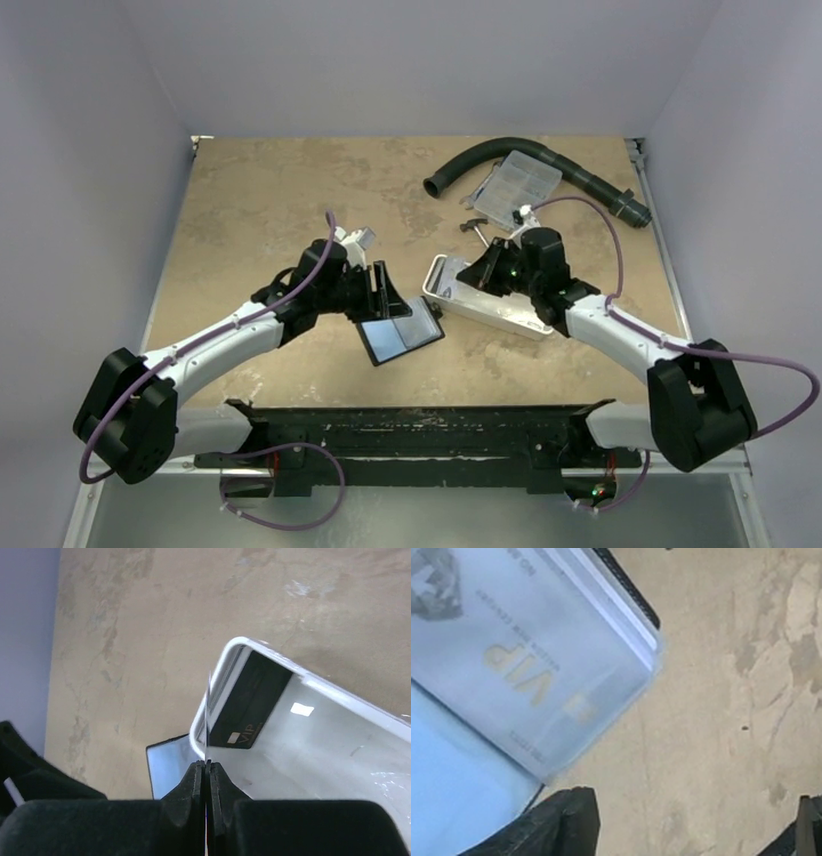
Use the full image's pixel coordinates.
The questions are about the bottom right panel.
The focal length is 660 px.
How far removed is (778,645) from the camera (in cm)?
33.0

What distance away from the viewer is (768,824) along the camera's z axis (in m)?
0.347

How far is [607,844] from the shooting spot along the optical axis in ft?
0.939

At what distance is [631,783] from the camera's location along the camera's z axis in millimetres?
288

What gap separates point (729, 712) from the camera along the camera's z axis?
31.6 centimetres

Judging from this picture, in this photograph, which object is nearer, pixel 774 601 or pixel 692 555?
pixel 692 555

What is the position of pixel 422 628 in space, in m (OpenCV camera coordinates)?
(-0.056, -0.022, 0.205)

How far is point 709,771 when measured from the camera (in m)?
0.314

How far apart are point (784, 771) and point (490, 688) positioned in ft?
0.615

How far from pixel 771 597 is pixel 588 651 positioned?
128 millimetres

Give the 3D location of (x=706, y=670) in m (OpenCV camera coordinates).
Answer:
(0.042, -0.015, 0.303)

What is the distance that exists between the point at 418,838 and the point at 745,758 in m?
0.166

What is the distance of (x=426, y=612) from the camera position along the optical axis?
204 mm

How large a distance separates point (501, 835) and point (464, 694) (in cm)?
11.0

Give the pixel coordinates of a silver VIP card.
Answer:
(510, 653)

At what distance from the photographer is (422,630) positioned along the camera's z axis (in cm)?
20.5
